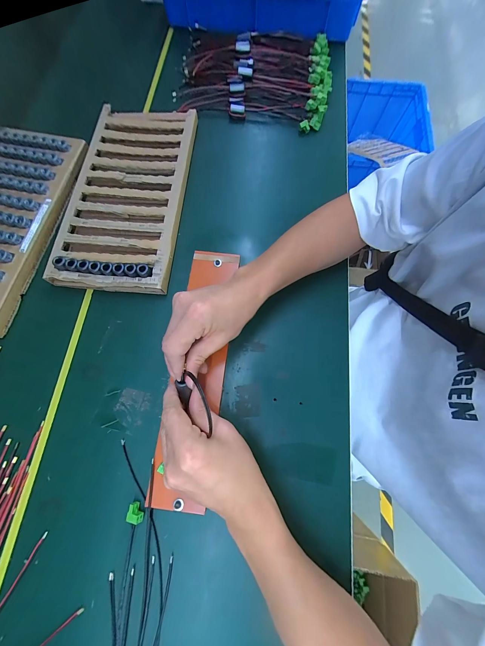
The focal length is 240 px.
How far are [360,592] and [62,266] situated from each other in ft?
3.883

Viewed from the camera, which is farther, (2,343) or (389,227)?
(2,343)

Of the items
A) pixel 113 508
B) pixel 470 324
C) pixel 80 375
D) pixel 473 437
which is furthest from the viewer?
pixel 80 375

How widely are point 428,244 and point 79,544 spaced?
0.511m

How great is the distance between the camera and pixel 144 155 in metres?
0.431

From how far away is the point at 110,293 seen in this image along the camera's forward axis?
377mm

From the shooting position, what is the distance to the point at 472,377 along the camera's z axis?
0.198 m

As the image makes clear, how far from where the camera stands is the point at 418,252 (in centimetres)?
27.7

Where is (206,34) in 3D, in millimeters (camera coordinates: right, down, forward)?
(-76, -612, 519)

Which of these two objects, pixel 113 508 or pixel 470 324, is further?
pixel 113 508

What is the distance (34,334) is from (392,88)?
1.374m

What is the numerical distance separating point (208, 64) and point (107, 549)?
2.659 feet

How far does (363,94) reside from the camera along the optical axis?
94.5 cm

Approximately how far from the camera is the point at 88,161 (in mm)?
420

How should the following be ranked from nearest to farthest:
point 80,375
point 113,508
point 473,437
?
point 473,437
point 113,508
point 80,375

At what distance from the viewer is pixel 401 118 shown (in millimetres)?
1000

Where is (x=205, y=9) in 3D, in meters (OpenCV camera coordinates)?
(-0.073, -0.624, 0.486)

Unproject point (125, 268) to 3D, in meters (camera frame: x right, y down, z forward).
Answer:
(-0.168, -0.079, 0.350)

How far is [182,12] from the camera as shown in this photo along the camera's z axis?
0.528 metres

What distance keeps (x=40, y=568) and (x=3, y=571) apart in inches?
1.65

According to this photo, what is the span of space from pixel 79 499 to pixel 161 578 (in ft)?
0.433

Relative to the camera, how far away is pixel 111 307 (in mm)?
369

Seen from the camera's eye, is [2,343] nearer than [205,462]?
No
